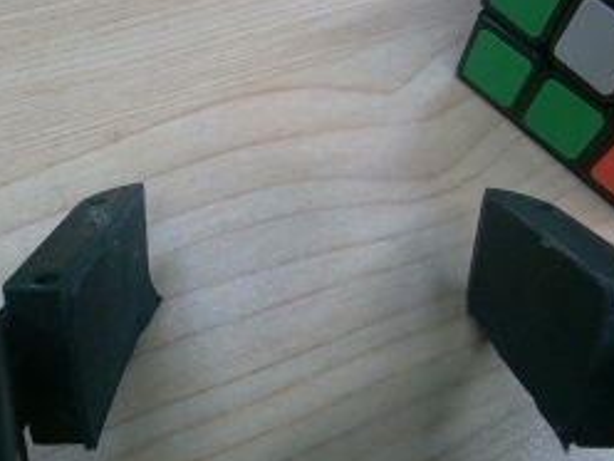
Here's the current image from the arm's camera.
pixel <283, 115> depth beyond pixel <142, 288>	6 centimeters
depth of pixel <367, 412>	13 centimeters
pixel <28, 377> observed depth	7 centimeters
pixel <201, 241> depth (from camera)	14 centimeters
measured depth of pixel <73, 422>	7 centimeters
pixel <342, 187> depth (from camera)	15 centimeters
